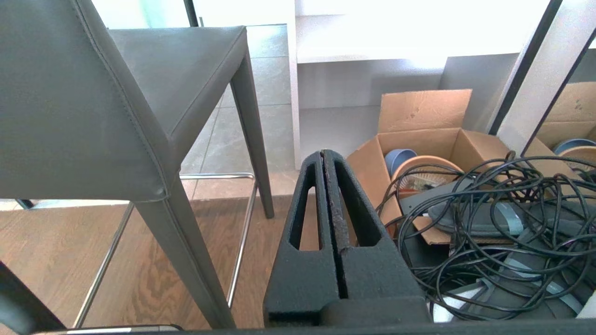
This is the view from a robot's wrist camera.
point column 224, row 157 range from camera (cm) = 117.5
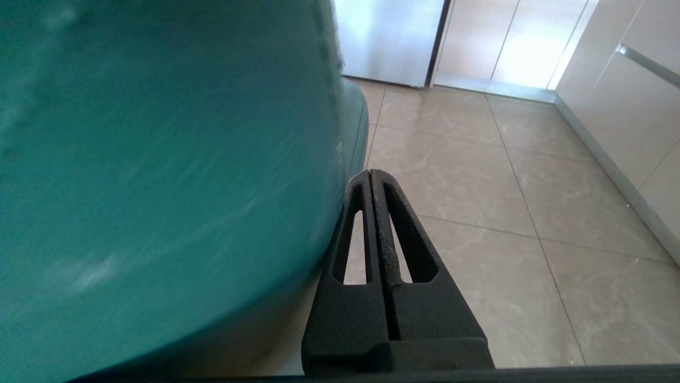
point column 346, row 30 range from camera (cm) = 187.6
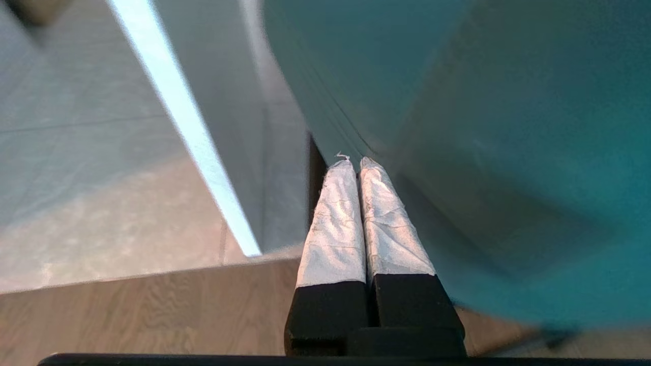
point column 98, row 267 range from camera (cm) = 82.6
